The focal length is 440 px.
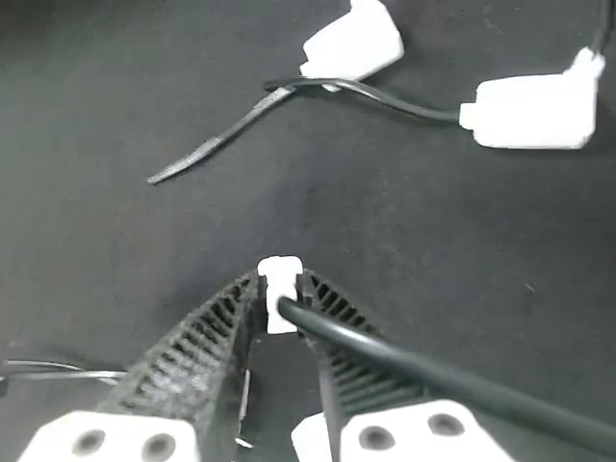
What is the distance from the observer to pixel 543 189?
0.711 feet

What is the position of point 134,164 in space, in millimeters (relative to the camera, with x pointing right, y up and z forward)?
(-118, 42, 308)

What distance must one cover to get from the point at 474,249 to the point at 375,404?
0.158 meters

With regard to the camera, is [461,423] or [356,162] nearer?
[461,423]

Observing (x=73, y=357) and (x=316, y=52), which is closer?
(x=316, y=52)

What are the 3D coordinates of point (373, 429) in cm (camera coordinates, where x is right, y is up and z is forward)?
(1.2, -3.6, 7.6)

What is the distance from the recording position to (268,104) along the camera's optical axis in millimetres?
277

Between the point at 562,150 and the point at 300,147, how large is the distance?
0.455 ft

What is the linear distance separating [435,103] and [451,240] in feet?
0.252

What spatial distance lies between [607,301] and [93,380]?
29.5 centimetres

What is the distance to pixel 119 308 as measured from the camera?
0.948 feet

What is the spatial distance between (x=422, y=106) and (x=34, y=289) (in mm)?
294

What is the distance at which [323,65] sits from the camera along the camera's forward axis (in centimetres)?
25.5

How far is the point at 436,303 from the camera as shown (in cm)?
22.4

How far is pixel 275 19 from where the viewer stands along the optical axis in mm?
288

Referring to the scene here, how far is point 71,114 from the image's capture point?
0.338 meters

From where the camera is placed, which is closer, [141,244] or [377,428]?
[377,428]

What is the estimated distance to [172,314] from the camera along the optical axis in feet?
0.902

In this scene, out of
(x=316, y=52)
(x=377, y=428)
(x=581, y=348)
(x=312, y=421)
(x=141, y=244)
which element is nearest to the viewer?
(x=377, y=428)

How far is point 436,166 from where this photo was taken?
0.236 m

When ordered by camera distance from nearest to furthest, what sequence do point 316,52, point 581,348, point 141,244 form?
point 581,348 < point 316,52 < point 141,244

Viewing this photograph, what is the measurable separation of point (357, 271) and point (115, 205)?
178 mm

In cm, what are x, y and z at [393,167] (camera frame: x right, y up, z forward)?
(5.1, 3.2, 24.4)
